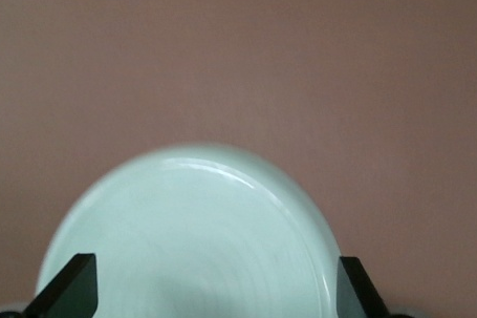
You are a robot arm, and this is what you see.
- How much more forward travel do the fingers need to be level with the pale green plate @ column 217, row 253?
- The pale green plate @ column 217, row 253 lies ahead of the gripper tips, along the gripper axis, by 4.8 centimeters.
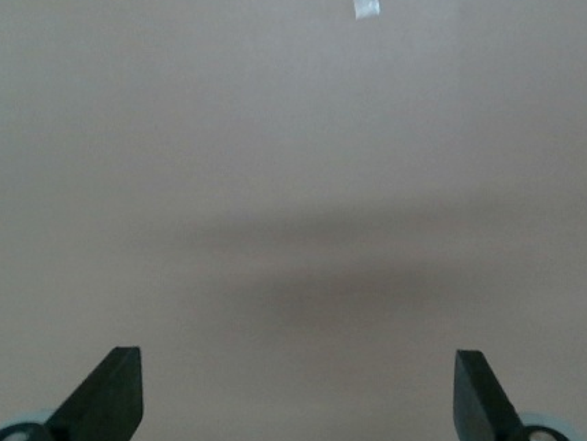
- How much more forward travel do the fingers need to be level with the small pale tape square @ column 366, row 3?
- The small pale tape square @ column 366, row 3 lies ahead of the gripper tips, along the gripper axis, by 38.3 centimeters.
